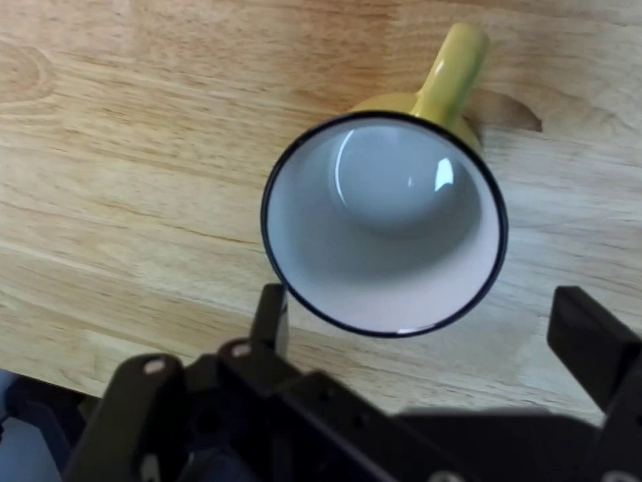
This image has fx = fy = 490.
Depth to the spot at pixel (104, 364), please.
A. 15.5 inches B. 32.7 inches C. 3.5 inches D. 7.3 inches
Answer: A
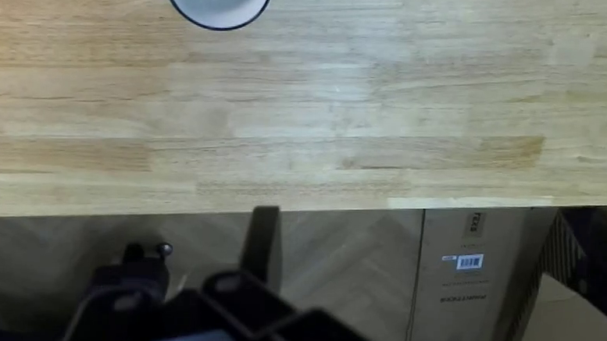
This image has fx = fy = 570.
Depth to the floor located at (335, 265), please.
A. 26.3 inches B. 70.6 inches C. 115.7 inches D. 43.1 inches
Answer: B
